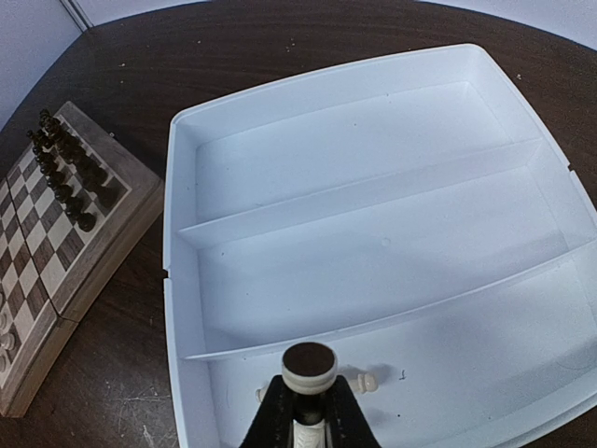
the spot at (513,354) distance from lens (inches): 6
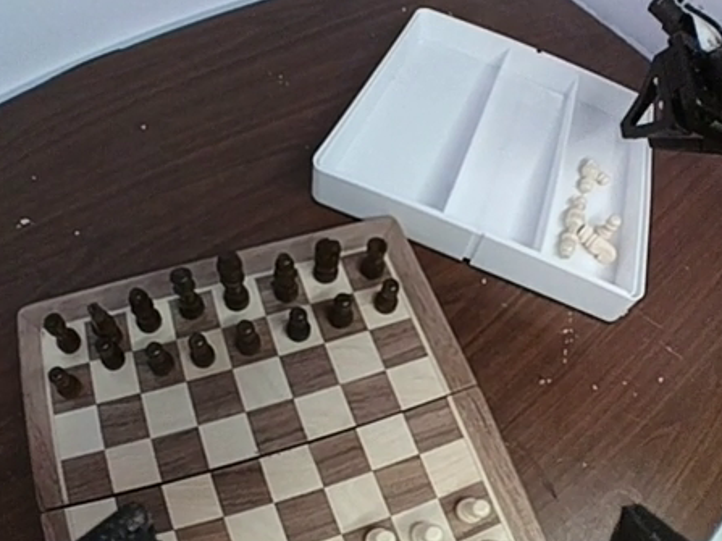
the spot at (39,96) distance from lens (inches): 19
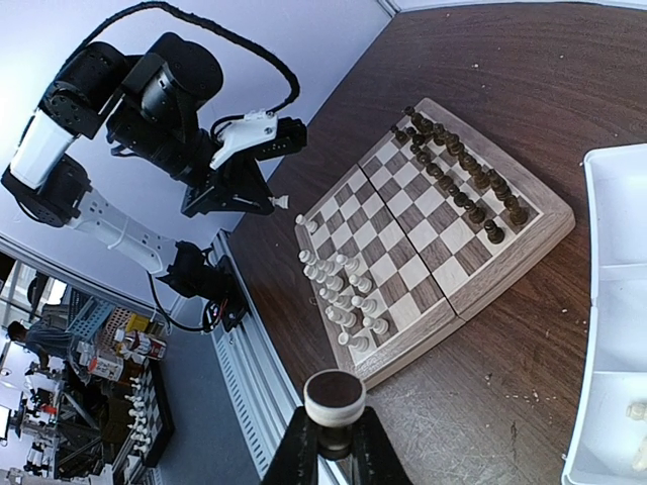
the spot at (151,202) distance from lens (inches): 29
